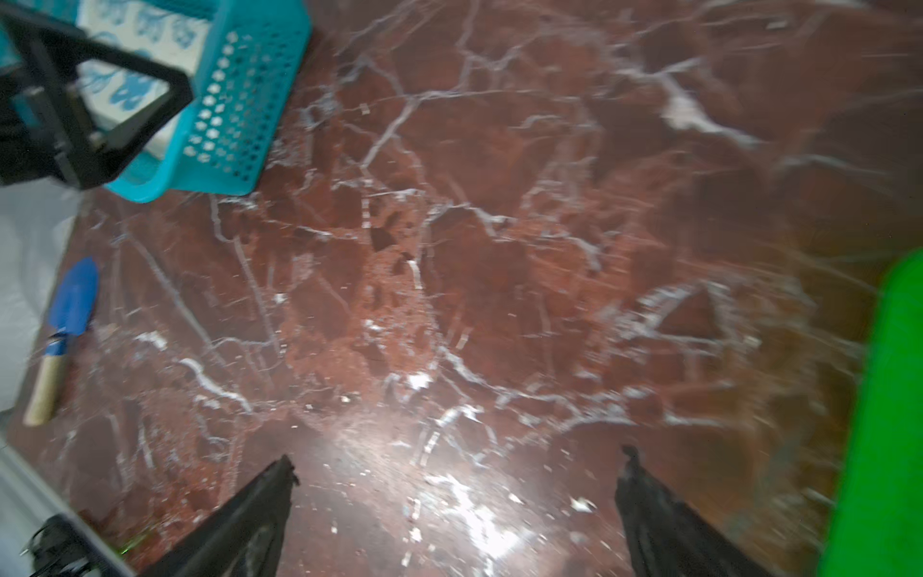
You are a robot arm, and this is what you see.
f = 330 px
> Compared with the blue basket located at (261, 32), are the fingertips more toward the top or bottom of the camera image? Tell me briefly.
The fingertips are nearer the bottom of the camera image than the blue basket located at (261, 32).
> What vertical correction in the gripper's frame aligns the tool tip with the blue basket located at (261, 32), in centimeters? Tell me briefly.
It's 14.9 cm up.
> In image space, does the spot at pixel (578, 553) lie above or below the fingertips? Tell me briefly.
The spot at pixel (578, 553) appears below the fingertips in the image.
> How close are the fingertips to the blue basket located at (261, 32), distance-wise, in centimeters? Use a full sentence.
The blue basket located at (261, 32) is located 37.0 cm from the end effector's fingertips.
